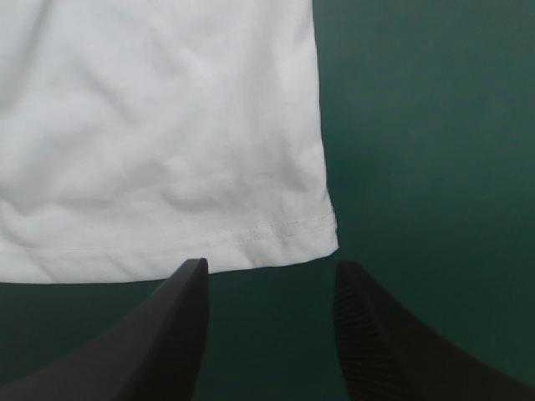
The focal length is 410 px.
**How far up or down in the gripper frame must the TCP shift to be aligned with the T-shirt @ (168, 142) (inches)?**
0.7 inches up

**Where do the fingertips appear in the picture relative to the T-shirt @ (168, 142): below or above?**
Below

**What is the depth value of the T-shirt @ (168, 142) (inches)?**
About 8.1 inches

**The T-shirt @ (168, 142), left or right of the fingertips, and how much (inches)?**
2.0 inches left

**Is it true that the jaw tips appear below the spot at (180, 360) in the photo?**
No

